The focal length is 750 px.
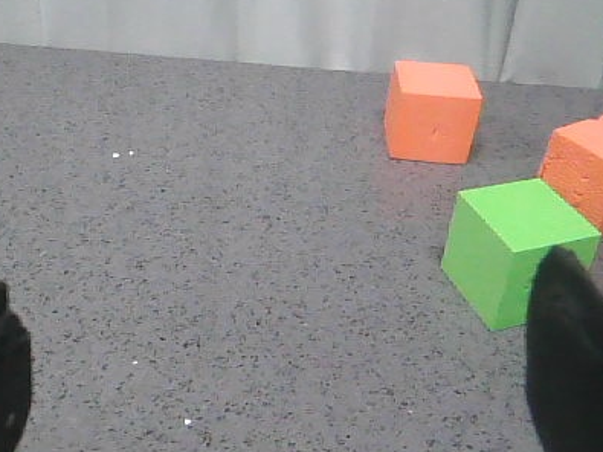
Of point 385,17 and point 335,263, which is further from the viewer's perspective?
point 385,17

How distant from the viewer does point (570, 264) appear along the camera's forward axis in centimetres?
9.8

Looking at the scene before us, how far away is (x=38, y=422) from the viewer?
0.375m

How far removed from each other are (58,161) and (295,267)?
8.15 inches

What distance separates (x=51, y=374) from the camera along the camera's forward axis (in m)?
0.399

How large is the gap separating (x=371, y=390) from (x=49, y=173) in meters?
0.288

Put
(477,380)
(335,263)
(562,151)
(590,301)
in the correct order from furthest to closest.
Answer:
1. (562,151)
2. (335,263)
3. (477,380)
4. (590,301)

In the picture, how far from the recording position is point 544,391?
102mm

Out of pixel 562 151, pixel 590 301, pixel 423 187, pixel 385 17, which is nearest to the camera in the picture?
pixel 590 301

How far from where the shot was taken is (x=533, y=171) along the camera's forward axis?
59.9cm

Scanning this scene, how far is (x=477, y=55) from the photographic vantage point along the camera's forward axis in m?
0.717

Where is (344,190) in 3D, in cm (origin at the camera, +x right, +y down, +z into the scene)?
(3.2, -2.7, 55.8)

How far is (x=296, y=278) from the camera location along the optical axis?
474 millimetres

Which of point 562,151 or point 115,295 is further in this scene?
point 562,151

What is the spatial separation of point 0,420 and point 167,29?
0.653m

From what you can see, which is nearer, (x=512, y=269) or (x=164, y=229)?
(x=512, y=269)

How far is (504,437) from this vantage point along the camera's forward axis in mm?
391

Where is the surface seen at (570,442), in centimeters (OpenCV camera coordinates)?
(3.3, 2.6, 9.5)

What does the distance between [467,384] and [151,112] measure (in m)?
0.353

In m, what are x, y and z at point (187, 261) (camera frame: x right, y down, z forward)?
(-0.073, 0.023, 0.478)

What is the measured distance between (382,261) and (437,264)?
3.7cm

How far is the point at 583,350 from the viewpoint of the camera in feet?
0.301

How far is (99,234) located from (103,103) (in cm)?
18.2
